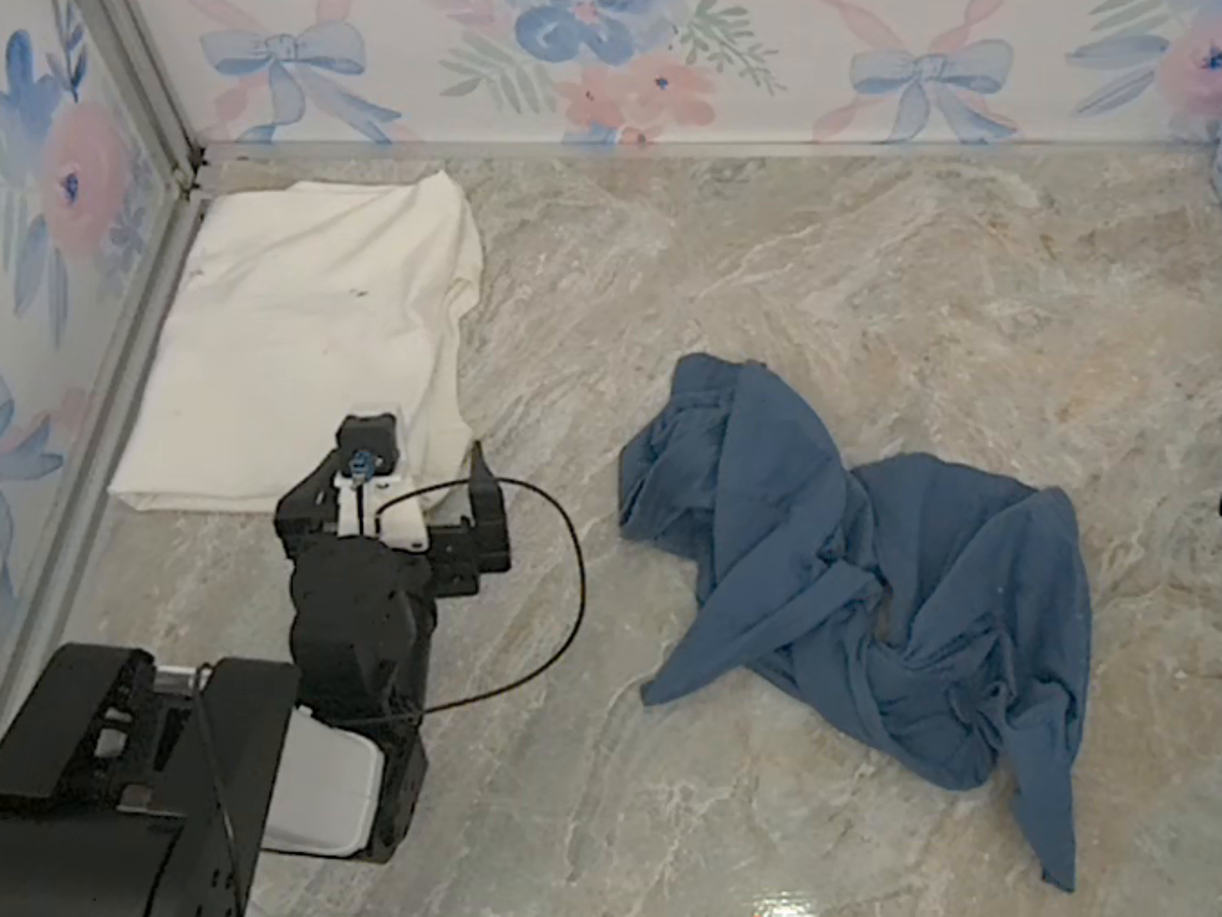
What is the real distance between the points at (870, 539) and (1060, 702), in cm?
17.4
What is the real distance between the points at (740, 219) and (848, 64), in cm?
16.9
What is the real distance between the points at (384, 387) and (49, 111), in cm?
34.8
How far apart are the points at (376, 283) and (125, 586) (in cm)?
29.6
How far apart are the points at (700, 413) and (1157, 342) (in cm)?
38.4
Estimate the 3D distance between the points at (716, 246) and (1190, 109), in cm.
44.9
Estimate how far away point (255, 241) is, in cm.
115.4
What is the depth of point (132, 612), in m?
0.95
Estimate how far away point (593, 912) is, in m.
0.83
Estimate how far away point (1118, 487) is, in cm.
101.8
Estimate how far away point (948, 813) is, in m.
0.86
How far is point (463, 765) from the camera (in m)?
0.89
